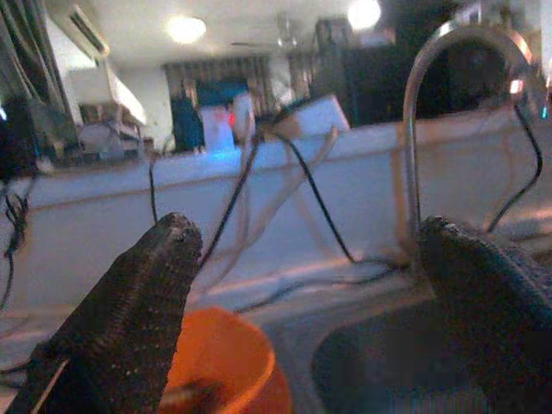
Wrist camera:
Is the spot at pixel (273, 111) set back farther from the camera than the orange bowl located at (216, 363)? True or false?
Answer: True.
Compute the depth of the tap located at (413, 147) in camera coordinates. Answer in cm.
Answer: I'd estimate 49.4 cm.
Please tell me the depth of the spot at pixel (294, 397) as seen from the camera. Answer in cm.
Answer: 33.6 cm from the camera.
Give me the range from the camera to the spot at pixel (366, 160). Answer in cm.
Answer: The depth is 53.2 cm.
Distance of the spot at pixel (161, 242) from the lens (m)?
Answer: About 0.081 m from the camera.
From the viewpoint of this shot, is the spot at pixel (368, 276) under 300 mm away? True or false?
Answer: False.
